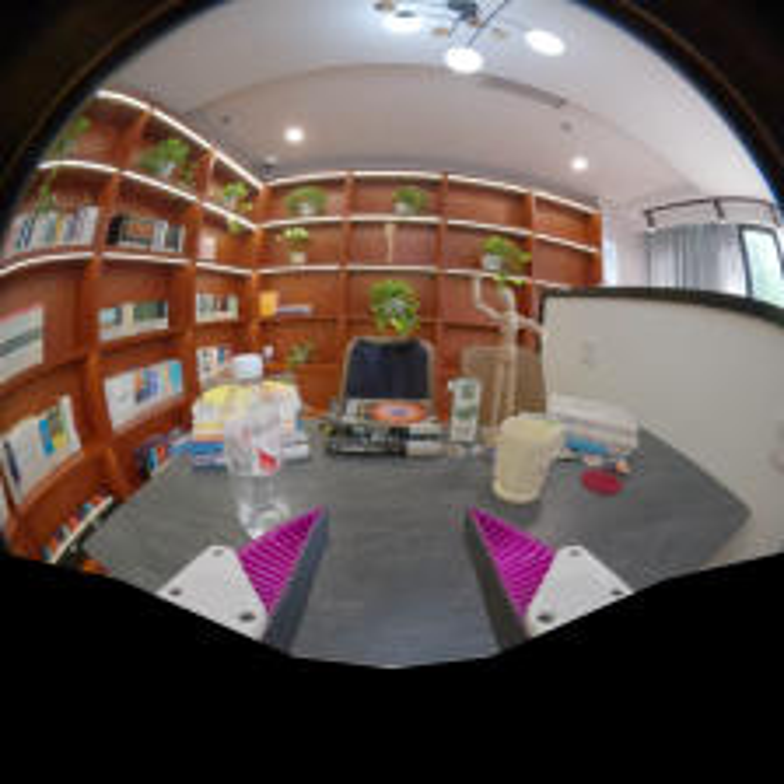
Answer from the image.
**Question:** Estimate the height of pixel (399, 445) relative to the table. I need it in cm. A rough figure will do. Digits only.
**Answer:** 2

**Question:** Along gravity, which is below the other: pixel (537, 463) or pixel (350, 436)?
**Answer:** pixel (350, 436)

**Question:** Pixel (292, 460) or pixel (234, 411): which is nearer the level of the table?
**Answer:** pixel (292, 460)

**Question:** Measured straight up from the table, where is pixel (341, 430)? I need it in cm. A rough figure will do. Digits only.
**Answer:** 4

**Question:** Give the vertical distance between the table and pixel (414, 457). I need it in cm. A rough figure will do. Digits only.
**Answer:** 0

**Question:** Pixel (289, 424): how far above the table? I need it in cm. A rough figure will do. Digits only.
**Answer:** 5

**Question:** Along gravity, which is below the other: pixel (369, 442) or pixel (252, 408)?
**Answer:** pixel (369, 442)

